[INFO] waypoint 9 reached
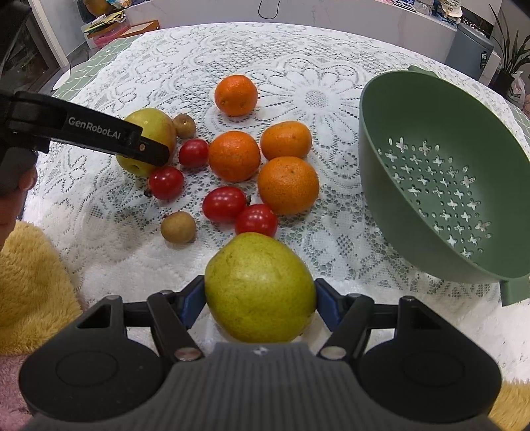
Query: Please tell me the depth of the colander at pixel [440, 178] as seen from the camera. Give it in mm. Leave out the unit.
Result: 214
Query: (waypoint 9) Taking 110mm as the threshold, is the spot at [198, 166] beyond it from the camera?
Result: Yes
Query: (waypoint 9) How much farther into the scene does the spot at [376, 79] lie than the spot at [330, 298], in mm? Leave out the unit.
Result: 53
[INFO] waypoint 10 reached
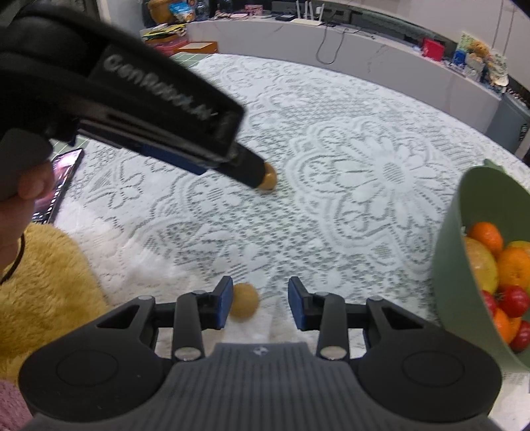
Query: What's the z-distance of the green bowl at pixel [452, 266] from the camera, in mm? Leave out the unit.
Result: 132
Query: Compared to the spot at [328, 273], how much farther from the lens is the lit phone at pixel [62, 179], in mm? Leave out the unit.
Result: 73
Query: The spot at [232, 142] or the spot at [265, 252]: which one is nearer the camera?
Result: spot at [232, 142]
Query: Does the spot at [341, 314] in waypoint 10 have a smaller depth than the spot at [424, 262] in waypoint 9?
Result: Yes
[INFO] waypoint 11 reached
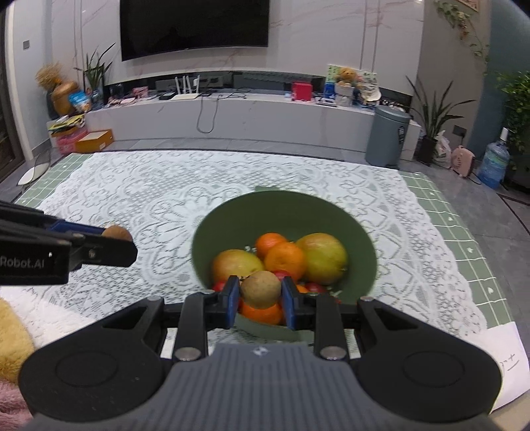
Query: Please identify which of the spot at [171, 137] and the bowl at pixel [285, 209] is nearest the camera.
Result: bowl at pixel [285, 209]
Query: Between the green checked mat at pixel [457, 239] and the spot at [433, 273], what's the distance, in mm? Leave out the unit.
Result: 143
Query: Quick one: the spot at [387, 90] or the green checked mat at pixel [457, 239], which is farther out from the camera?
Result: spot at [387, 90]
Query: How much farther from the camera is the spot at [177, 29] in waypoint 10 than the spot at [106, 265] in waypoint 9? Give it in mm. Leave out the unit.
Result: 1305
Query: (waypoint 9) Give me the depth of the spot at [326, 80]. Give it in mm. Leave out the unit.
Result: 289
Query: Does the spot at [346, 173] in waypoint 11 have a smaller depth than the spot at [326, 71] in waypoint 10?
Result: No
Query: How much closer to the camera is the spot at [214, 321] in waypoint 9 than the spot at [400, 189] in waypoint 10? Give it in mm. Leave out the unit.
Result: 83
